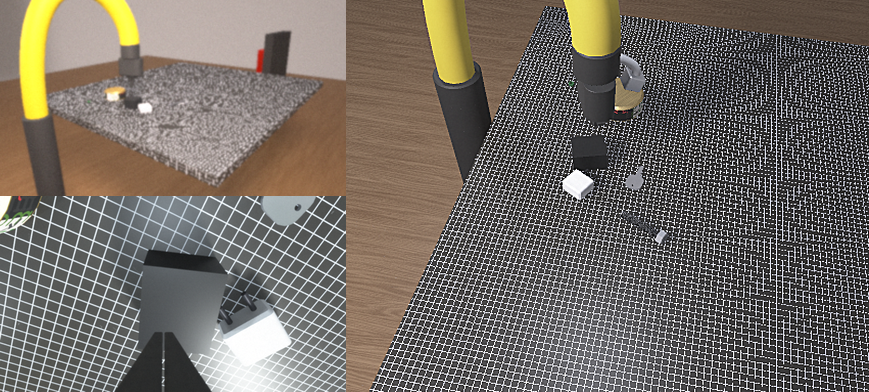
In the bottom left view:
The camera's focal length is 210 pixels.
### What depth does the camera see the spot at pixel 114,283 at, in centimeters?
approximately 15.1 centimeters

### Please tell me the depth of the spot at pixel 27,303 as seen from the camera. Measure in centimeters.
approximately 15.6 centimeters

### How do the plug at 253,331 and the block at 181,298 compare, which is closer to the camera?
the block

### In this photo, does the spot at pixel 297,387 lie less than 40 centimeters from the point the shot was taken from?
yes

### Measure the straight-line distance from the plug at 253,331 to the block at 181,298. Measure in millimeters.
approximately 61 millimeters

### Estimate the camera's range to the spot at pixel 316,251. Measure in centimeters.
approximately 14.4 centimeters

